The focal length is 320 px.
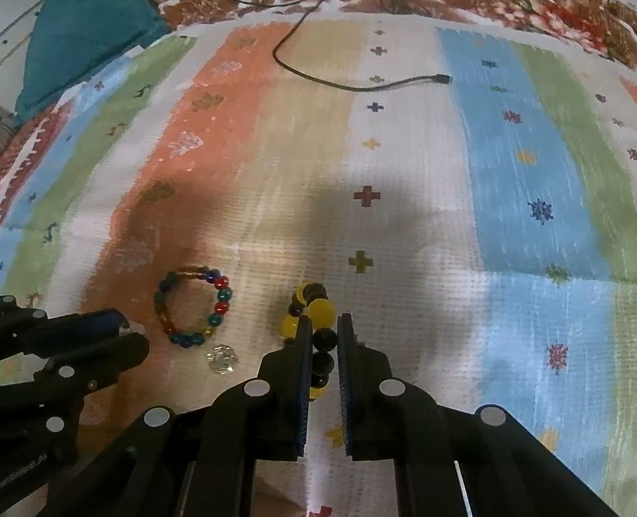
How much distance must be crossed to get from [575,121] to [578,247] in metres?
0.185

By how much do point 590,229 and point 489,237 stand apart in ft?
0.342

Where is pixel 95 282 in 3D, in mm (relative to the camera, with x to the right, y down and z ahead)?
(-197, 22, 237)

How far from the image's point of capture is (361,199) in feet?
0.785

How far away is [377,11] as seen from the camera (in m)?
0.405

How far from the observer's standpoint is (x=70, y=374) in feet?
0.299

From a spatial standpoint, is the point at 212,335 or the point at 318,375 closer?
the point at 318,375

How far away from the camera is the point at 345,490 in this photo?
0.504 ft

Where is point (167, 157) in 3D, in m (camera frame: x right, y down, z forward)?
(-0.155, -0.102, 0.295)

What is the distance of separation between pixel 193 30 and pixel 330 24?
0.264 meters

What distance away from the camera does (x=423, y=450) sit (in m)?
0.056

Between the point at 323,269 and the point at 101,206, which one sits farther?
the point at 101,206

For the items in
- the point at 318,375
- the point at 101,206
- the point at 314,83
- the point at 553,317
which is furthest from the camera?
the point at 314,83

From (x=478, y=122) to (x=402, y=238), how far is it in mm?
158

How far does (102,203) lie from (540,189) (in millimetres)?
412

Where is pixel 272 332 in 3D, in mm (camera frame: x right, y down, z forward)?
(-30, 48, 206)

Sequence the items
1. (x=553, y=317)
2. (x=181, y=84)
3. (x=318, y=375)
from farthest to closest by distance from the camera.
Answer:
1. (x=181, y=84)
2. (x=553, y=317)
3. (x=318, y=375)

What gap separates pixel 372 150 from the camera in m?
0.261

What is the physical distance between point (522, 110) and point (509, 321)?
0.238m

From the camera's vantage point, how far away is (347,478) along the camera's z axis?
15.7 cm

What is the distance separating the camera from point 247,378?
194 millimetres

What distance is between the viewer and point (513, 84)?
29.0 centimetres

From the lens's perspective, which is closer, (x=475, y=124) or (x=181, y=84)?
(x=475, y=124)
